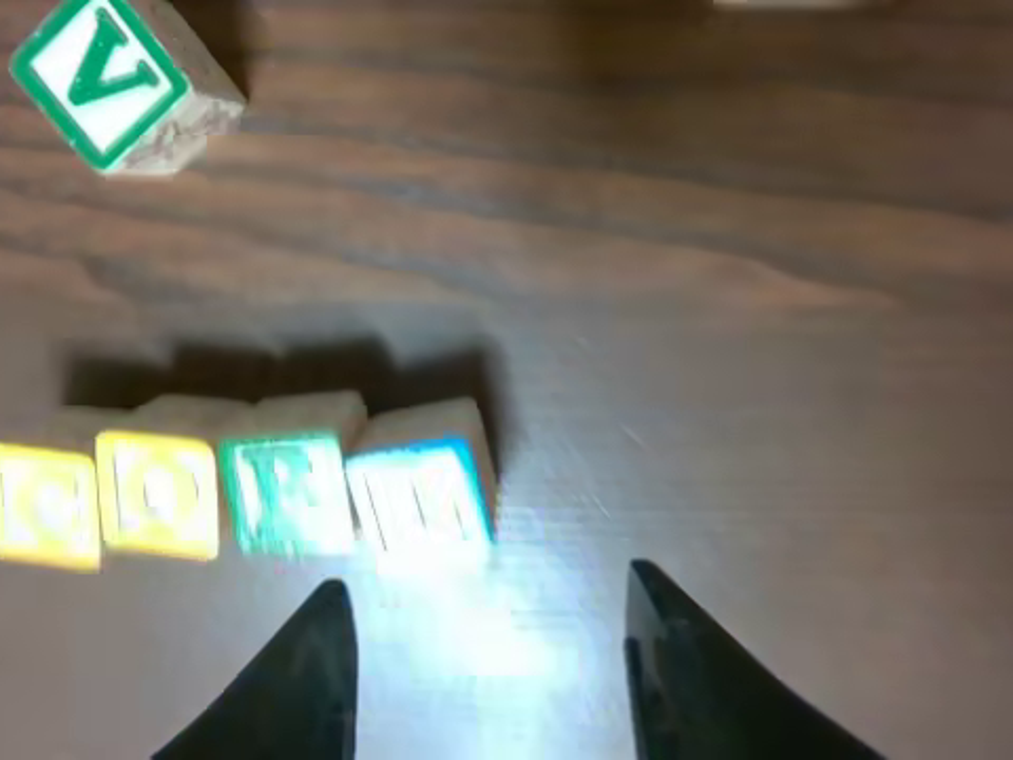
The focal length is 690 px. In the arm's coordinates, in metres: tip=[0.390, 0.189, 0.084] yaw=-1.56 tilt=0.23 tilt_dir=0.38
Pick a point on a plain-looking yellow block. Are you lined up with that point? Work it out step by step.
Plain-looking yellow block: at (39, 478)
Going straight down, the gripper lands at: (500, 437)
Error right in the image ≈ -0.112 m
Error up in the image ≈ -0.007 m
Image right, in the arm's axes = (cos(yaw), sin(yaw)) = (cos(-1.56), sin(-1.56)) = (0.011, -1.000)
Image up, in the arm's axes = (-sin(yaw), cos(yaw)) = (1.000, 0.011)
Move = error right · image right + error up · image up = -0.112 · (0.011, -1.000) + (-0.007) · (1.000, 0.011) = (-0.008, 0.112) m
Goal = tip + move = (0.390, 0.189) + (-0.008, 0.112) = (0.382, 0.301) m
Distance to move = √((-0.008)² + 0.112²) = 0.112 m
Lined up (within 0.02 m)? 0.112 ≥ 0.02, so no
